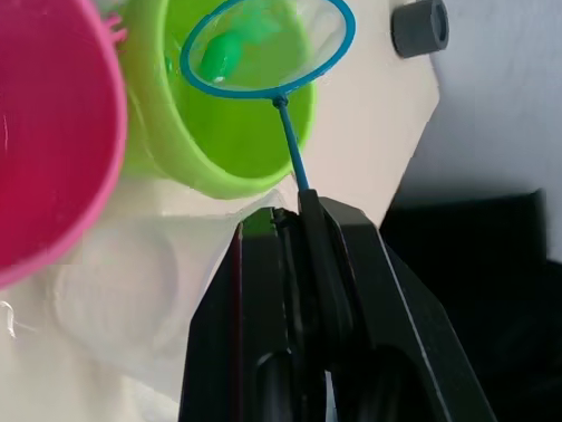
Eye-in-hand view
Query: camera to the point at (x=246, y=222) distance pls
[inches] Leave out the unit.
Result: 3.1
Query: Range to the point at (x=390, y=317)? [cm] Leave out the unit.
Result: 6.0
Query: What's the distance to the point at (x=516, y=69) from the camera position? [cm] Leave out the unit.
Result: 64.3
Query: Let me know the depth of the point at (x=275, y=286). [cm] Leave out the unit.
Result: 6.4
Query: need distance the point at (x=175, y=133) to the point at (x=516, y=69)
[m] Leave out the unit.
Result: 0.629
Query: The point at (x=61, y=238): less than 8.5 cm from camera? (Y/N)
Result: N
